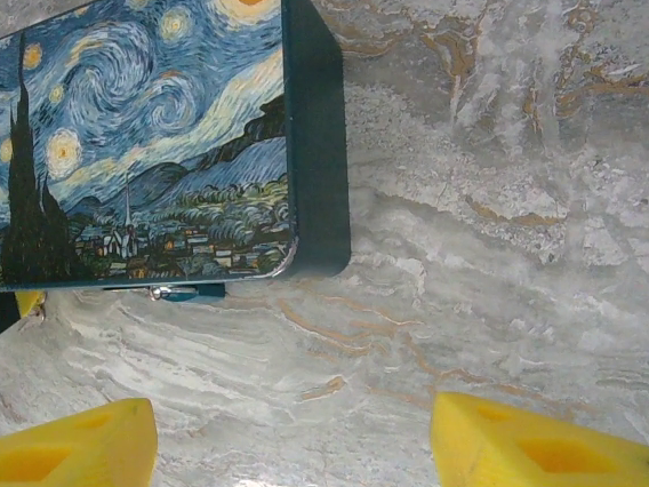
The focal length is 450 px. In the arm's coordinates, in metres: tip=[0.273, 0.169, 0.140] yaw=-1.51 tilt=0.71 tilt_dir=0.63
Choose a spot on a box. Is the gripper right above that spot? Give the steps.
Box: at (138, 134)
Spot straight below the gripper: (405, 354)
Offset right in the image ≈ -0.088 m
Offset up in the image ≈ 0.094 m
Image right, in the arm's axes = (cos(yaw), sin(yaw)) = (cos(-1.51), sin(-1.51)) = (0.061, -0.998)
Image up, in the arm's axes = (-sin(yaw), cos(yaw)) = (0.998, 0.061)
Move = offset right * image right + offset up * image up = -0.088 * (0.061, -0.998) + 0.094 * (0.998, 0.061) = (0.088, 0.094) m
Target = tip + move = (0.273, 0.169) + (0.088, 0.094) = (0.361, 0.263) m
Length of the move = sqrt(0.088^2 + 0.094^2) = 0.129 m
Lined up (within 0.02 m)? 0.129 >= 0.02, so no
